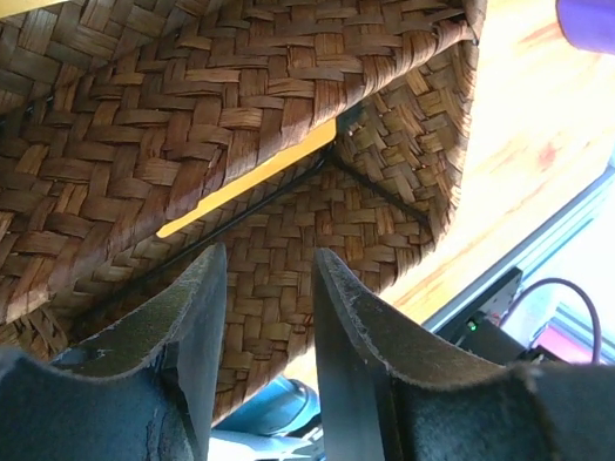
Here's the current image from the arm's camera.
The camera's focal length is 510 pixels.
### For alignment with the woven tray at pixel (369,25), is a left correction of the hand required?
no

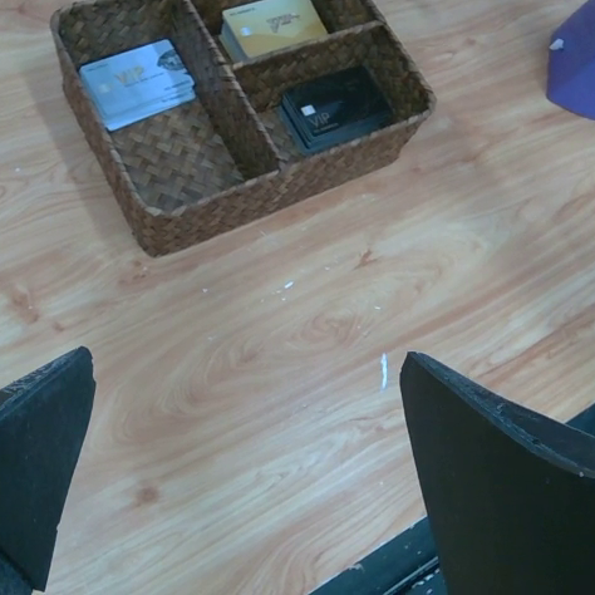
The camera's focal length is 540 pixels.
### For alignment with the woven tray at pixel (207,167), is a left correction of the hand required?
yes

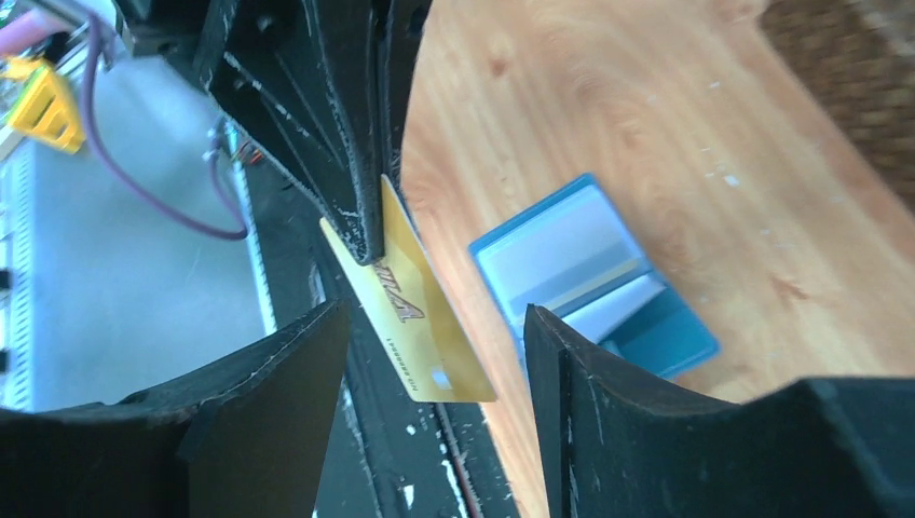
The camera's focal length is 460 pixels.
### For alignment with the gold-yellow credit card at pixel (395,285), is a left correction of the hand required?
yes

